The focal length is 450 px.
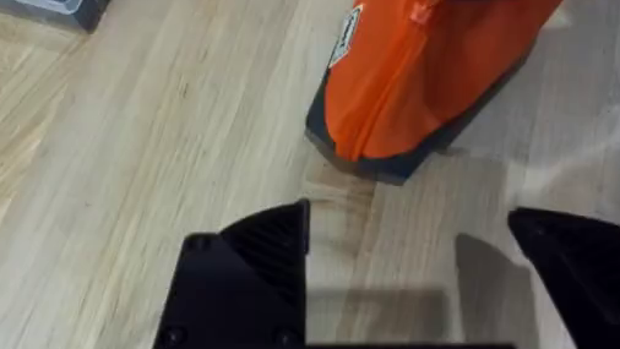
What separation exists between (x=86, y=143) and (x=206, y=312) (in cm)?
22.5

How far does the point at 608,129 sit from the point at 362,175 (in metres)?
0.170

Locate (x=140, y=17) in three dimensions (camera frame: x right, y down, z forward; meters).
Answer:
(-0.128, -0.118, 0.340)

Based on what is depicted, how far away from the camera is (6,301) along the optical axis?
10.93 inches

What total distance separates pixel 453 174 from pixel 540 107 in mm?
80

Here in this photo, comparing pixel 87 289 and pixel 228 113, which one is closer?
pixel 87 289

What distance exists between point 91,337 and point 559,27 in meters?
0.382

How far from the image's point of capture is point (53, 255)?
0.286 m

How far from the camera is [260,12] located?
1.111 feet

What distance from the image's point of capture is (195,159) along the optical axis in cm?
30.4

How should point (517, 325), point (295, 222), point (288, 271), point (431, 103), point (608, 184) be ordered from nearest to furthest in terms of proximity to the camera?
point (288, 271)
point (295, 222)
point (431, 103)
point (517, 325)
point (608, 184)

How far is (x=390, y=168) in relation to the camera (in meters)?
0.281

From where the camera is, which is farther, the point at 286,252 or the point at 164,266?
the point at 164,266

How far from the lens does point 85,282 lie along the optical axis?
280 mm

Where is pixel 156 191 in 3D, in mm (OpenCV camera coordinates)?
(-102, 12, 297)

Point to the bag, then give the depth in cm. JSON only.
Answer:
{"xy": [413, 76], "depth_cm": 21.4}

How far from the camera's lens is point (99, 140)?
12.20 inches

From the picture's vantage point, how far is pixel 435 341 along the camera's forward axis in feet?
0.863
